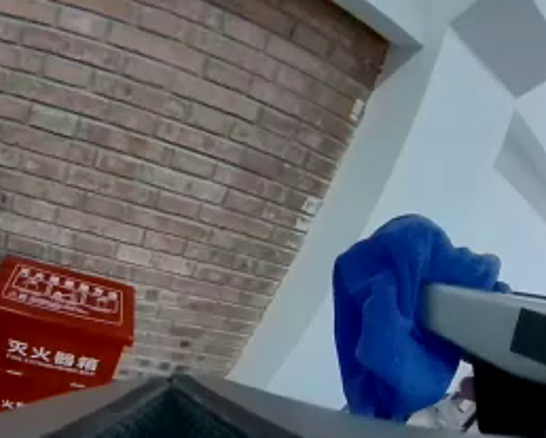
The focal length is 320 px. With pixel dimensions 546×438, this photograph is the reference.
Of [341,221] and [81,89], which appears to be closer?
[81,89]

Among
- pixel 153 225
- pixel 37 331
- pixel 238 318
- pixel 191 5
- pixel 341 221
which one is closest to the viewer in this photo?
pixel 37 331

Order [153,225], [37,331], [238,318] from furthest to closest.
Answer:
1. [238,318]
2. [153,225]
3. [37,331]

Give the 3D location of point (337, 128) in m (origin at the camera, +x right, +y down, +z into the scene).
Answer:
(0.191, -0.260, 0.938)

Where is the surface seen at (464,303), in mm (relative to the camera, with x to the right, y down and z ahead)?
(97, 41, 157)

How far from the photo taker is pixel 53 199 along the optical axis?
66.6 cm

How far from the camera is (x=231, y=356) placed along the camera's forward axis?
112.8 cm

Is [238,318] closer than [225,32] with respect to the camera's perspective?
No

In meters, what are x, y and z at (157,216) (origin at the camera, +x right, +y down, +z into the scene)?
(-0.301, -0.006, 0.805)

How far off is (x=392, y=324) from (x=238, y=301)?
0.91 metres

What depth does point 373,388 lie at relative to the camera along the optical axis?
171 millimetres

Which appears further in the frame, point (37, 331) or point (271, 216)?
point (271, 216)

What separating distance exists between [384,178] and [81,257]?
32.58 inches

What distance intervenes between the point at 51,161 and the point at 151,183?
10.14 inches

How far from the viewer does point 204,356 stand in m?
1.07

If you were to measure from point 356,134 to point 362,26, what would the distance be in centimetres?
30.6

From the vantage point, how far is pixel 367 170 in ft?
2.94

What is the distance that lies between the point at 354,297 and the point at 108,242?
2.485ft

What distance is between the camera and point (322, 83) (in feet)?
2.85

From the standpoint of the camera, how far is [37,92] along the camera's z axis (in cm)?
56.3

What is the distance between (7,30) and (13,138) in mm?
257

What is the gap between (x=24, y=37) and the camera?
0.51 m

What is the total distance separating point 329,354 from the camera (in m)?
0.98
